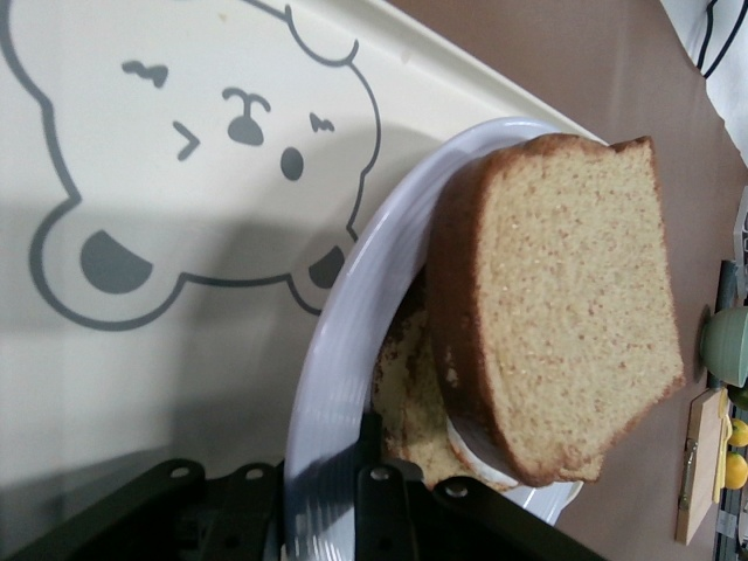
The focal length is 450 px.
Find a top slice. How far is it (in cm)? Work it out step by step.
Position in the image: (549, 300)
Edges: (529, 142), (573, 473)
Span in pixels = sqrt((573 - 529)**2 + (473 - 142)**2) = 334 px
Real span ~ 10.8 cm
Distance from the camera = focal length * real span / span in pixels = 450 * 10.8 / 334 = 14.6 cm
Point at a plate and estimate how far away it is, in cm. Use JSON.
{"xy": [388, 256], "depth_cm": 12.5}
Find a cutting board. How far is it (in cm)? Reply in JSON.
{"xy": [705, 421], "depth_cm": 76.1}
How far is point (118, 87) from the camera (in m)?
0.112
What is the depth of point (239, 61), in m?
0.134
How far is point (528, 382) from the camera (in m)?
0.134
